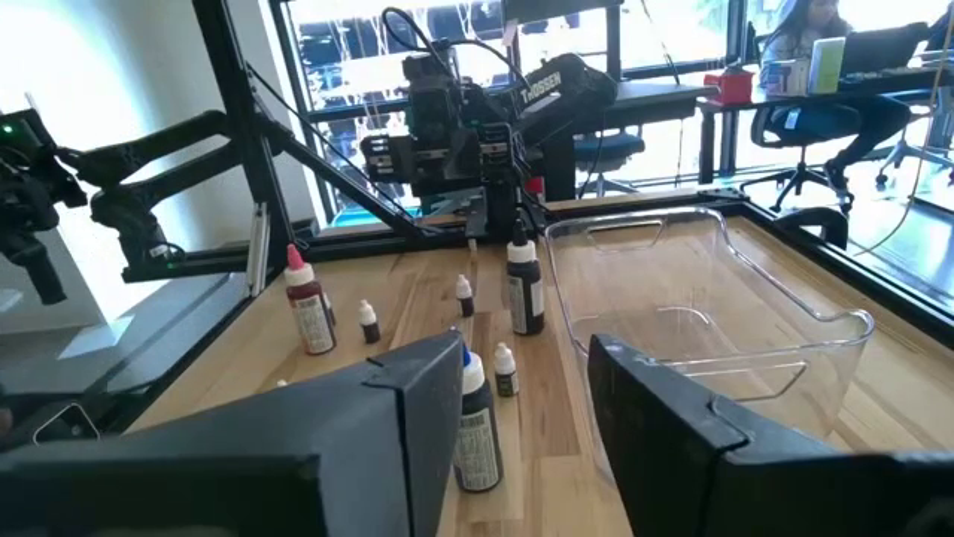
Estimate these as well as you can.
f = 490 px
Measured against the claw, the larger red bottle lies left.
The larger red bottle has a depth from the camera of 19.4 inches.
